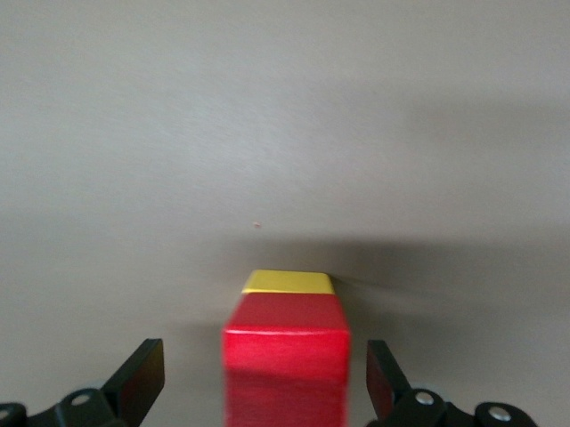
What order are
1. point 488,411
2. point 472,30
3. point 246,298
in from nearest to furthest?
point 488,411
point 246,298
point 472,30

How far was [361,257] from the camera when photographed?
22.9 cm

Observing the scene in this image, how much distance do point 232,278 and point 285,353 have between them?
9.8cm

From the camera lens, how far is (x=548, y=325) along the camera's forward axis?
229mm

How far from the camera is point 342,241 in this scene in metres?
0.228

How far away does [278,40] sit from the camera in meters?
0.218

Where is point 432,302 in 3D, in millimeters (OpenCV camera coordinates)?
(97, 57, 230)

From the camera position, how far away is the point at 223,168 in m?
0.226

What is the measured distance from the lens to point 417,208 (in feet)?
0.737

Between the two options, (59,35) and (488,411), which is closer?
(488,411)

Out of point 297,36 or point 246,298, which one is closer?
point 246,298

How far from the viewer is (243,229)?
0.229 meters

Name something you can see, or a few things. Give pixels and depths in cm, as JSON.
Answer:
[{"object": "red cube", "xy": [287, 360], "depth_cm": 14.3}, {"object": "small bright yellow cube", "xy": [289, 281], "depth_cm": 20.8}]

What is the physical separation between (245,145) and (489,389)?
0.765 feet

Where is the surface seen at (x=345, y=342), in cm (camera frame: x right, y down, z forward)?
(2.4, 5.2, 14.1)

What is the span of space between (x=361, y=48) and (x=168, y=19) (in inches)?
4.90

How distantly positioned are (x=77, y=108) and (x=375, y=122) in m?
0.195

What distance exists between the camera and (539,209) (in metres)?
0.222
